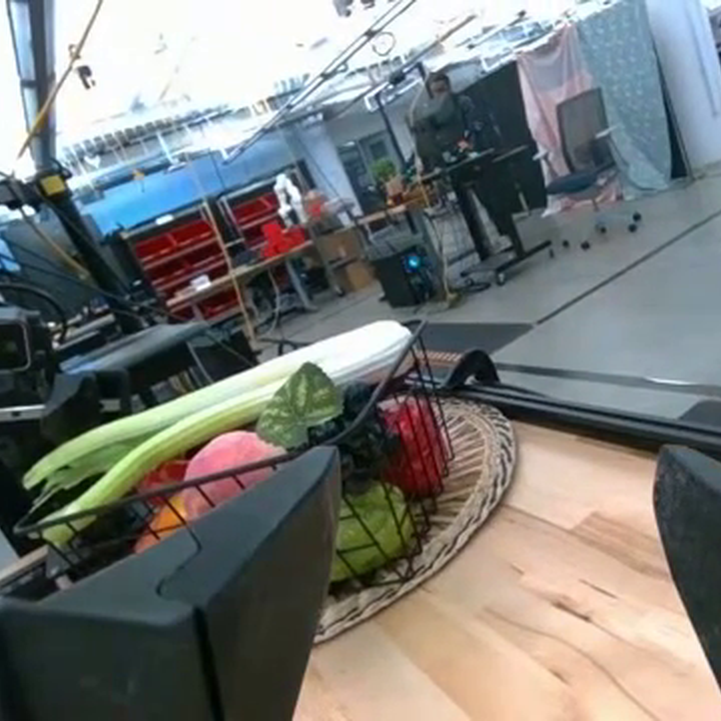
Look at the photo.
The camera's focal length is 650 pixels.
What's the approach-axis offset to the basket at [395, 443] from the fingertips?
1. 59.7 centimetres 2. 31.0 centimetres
2.
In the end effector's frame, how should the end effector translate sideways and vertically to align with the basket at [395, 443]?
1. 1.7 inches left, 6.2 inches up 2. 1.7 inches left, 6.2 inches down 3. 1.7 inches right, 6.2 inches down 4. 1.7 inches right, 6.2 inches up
2.
